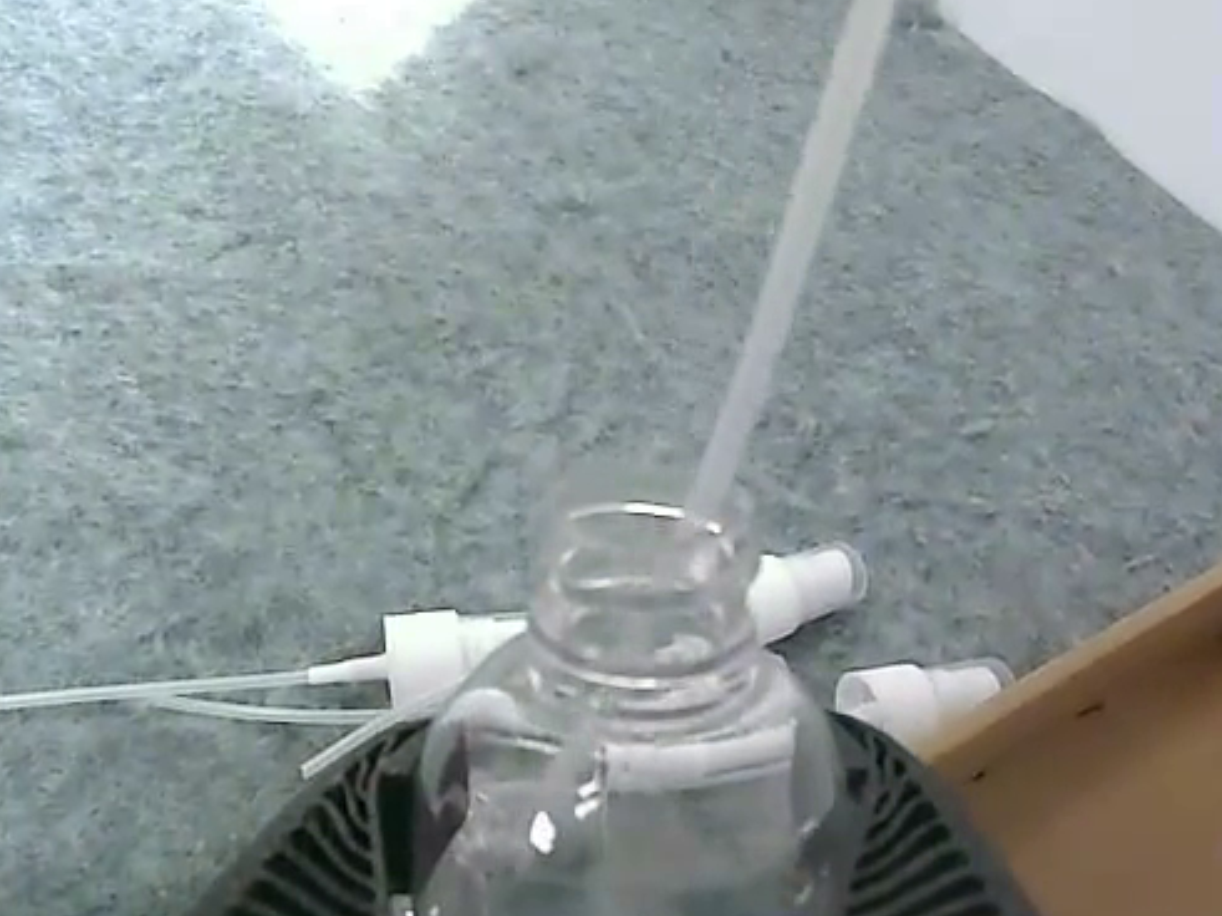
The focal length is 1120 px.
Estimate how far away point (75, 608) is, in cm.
25.5
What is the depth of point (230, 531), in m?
0.27
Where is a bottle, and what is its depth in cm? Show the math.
Location: (630, 780)
Edges: (420, 790), (838, 796)
Span in the image = √((838 − 420)² + (796 − 790)²) = 418 px
Actual span ≈ 4.2 cm
Depth = focal length × actual span ÷ span in the image = 1120 × 4.2 ÷ 418 = 11.3 cm
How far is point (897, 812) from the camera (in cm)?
10.6
